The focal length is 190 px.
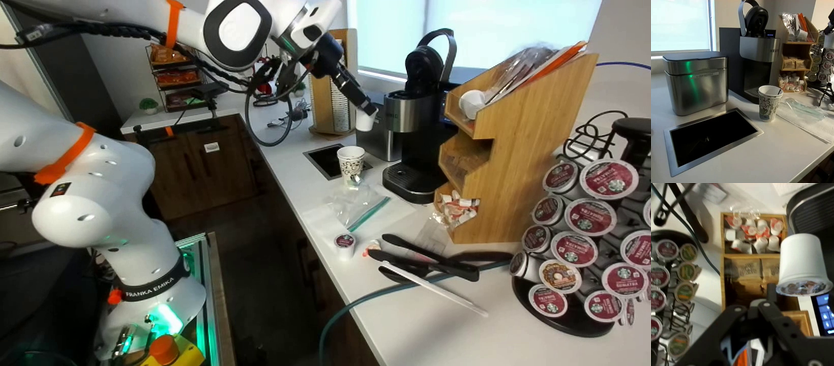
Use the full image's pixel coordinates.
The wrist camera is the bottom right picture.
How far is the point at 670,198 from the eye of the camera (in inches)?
16.91

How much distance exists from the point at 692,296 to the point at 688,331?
90 millimetres

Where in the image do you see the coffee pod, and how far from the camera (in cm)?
[804, 256], 15.5 cm

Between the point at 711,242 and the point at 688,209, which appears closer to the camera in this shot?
the point at 688,209

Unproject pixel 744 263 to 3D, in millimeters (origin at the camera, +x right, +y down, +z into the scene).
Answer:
(6, -24, 415)

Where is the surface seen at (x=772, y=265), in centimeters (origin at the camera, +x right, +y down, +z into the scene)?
(6.7, -2.2, 41.5)

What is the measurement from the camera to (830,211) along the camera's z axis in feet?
1.414

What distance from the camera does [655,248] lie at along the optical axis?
47.9 cm

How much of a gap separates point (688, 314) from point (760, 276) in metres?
0.215

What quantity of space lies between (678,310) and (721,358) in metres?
0.426

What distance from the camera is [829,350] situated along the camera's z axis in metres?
0.082

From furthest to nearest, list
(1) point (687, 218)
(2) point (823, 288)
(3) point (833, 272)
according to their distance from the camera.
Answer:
1. (1) point (687, 218)
2. (3) point (833, 272)
3. (2) point (823, 288)

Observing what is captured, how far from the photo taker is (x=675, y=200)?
41.9 cm

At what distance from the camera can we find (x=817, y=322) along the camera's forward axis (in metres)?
0.396

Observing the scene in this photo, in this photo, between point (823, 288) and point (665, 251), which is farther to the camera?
point (665, 251)

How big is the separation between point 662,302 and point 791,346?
424 mm

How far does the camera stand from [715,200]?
445mm

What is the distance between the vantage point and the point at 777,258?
1.377ft
